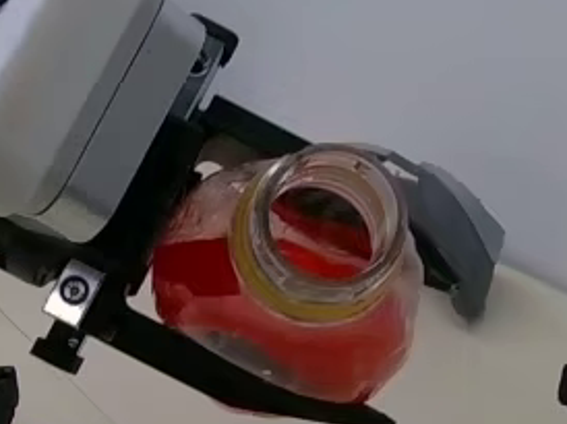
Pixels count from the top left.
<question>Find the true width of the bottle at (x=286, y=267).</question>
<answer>Somewhere near 5.2 centimetres.</answer>
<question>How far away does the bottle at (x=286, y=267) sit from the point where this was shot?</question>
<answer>Around 14.6 centimetres.</answer>
